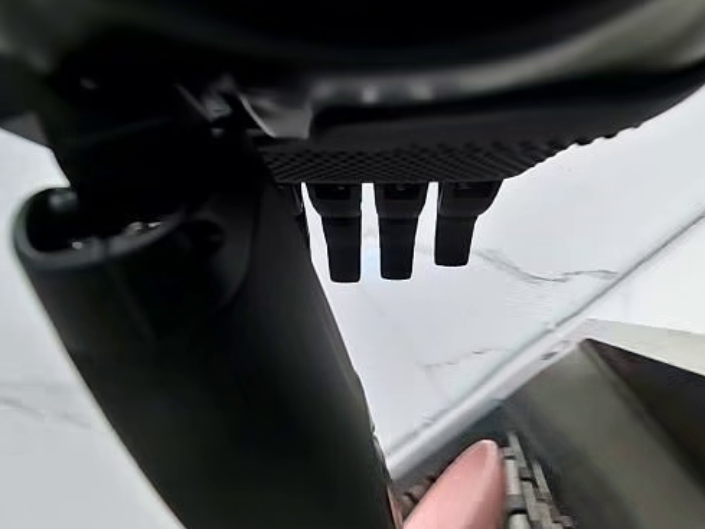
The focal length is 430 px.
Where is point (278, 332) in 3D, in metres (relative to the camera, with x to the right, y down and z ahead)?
(-0.010, 0.009, 0.058)

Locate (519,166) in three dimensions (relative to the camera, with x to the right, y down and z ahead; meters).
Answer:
(0.029, -0.017, 0.075)

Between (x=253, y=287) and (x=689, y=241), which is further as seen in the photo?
(x=689, y=241)

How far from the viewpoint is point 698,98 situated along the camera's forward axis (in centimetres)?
47.3

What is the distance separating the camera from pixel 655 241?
474 mm

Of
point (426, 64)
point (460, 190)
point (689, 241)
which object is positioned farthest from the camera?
point (689, 241)

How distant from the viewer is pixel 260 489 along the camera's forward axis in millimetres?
63

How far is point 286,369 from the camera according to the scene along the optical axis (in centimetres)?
5.9

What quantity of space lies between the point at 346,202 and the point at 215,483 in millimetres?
73

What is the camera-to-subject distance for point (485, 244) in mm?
524

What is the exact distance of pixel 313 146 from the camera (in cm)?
6.5

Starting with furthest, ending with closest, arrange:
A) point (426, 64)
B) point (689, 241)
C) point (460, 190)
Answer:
point (689, 241) → point (460, 190) → point (426, 64)

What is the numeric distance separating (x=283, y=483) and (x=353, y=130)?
0.171ft

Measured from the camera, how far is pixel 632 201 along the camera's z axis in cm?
48.4

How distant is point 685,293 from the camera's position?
463 mm

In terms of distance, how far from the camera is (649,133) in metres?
0.485

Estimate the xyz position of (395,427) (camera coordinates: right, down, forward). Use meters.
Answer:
(0.055, 0.210, 0.543)

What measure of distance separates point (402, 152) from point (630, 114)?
0.101 ft

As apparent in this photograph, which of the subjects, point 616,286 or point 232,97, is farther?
point 616,286

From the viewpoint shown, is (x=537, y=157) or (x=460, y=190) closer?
(x=537, y=157)

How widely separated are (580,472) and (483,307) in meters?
0.220

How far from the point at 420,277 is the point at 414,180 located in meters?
0.468

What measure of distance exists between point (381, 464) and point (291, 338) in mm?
42
